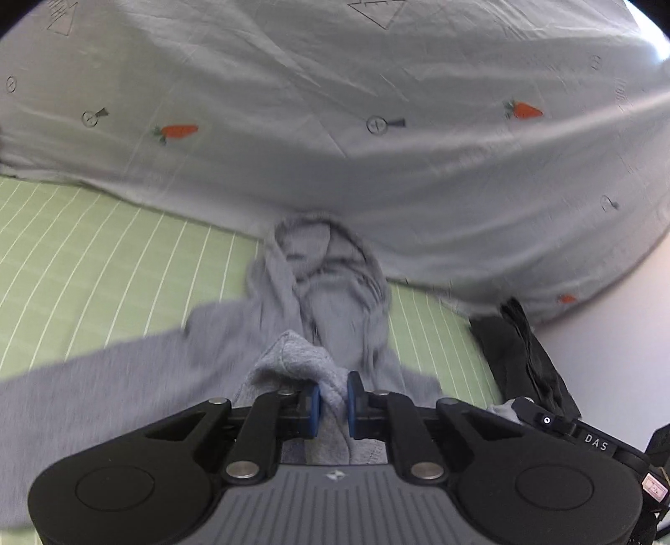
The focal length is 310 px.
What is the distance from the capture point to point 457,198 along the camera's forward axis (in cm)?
47.5

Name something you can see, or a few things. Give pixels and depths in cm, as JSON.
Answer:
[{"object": "green striped bed sheet", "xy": [96, 251], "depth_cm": 30.2}, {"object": "grey cotton hoodie", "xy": [330, 310], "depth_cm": 43.0}]

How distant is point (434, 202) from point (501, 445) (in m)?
0.48

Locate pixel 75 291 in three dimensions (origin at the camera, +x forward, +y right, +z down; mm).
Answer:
(259, -290, -16)

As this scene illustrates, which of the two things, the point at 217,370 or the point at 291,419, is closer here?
the point at 291,419

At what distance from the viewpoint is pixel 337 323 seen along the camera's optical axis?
1.351 ft

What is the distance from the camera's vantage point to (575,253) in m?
0.53

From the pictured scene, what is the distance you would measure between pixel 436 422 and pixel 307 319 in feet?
1.02

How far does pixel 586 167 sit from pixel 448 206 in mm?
300

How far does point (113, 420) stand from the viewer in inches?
8.42

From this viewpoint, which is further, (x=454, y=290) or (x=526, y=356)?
(x=454, y=290)

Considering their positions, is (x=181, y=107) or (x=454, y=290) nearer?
(x=181, y=107)

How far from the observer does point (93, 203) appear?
336 millimetres

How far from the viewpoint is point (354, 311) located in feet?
1.46

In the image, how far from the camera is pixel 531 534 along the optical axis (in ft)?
0.12

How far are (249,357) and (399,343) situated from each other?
0.821ft

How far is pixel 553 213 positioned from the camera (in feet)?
1.54

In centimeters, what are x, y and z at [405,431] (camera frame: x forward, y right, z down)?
(7.6, 1.8, 3.3)
